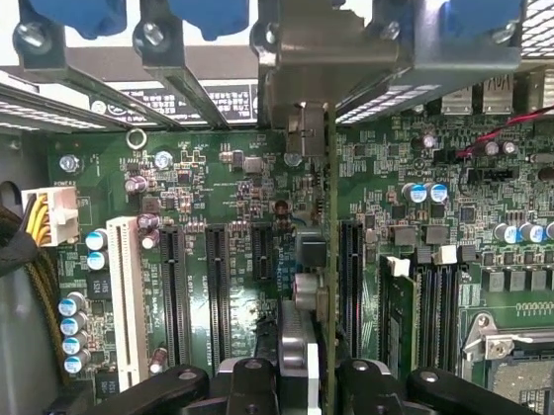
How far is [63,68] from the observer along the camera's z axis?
68 millimetres

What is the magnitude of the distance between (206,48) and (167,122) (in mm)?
43

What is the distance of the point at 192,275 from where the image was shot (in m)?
0.181

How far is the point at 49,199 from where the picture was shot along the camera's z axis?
152 millimetres

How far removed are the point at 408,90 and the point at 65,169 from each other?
14.9 centimetres

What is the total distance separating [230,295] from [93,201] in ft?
0.249

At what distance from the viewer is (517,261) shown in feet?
0.616

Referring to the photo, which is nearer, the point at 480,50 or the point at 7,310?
the point at 480,50

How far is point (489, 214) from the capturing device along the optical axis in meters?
0.185

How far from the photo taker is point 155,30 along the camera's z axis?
6.6cm

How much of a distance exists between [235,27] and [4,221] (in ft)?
0.415

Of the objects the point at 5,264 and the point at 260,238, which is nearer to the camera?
the point at 5,264

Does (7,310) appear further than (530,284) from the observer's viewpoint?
No

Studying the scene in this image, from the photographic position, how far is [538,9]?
9.7cm

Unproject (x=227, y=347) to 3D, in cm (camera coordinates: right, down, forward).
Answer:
(-2.4, 6.7, 18.4)

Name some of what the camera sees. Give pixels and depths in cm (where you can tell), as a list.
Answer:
- motherboard (208, 169): 17.7 cm
- white connector (49, 216): 15.2 cm
- gpu (319, 267)

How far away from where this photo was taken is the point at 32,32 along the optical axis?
64 millimetres

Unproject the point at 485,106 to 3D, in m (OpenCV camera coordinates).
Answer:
(0.088, -0.043, 0.165)
